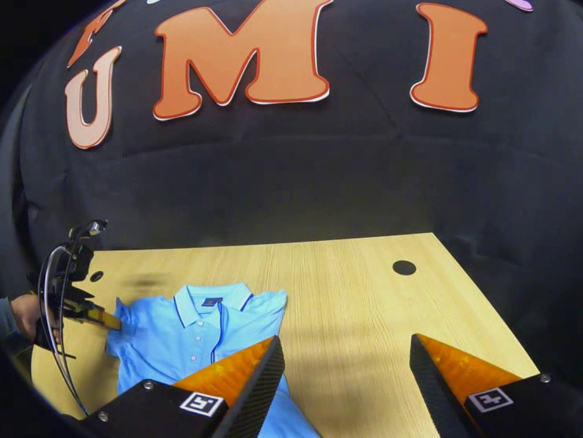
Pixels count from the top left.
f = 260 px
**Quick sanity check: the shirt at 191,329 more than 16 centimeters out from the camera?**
Yes

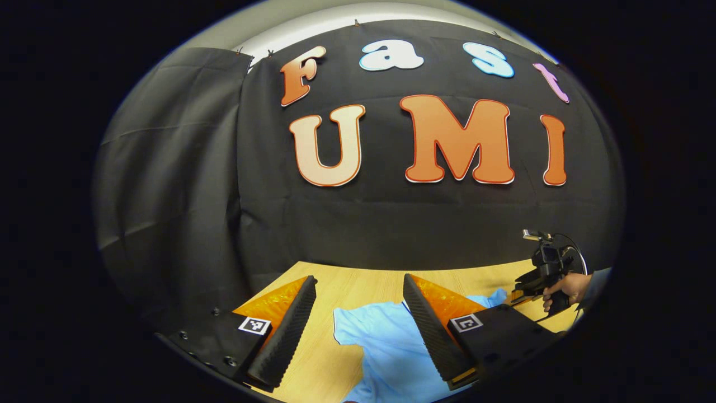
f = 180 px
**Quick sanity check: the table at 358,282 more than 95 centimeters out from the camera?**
No

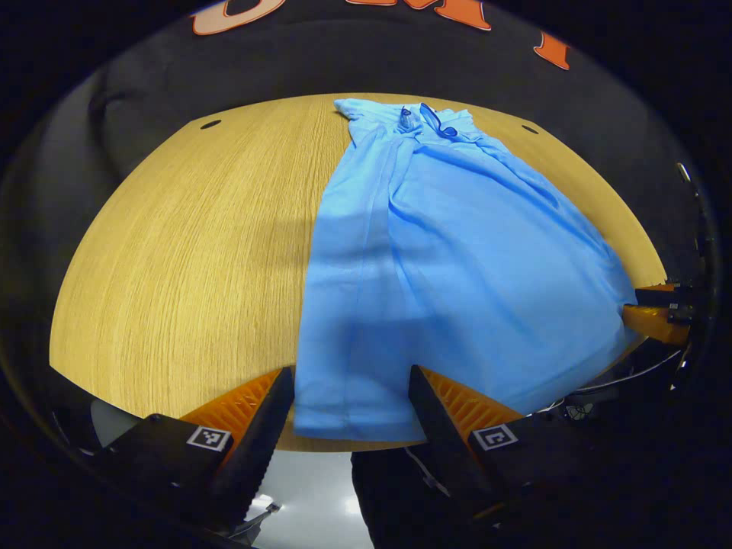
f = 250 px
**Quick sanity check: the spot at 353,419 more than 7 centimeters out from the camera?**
Yes

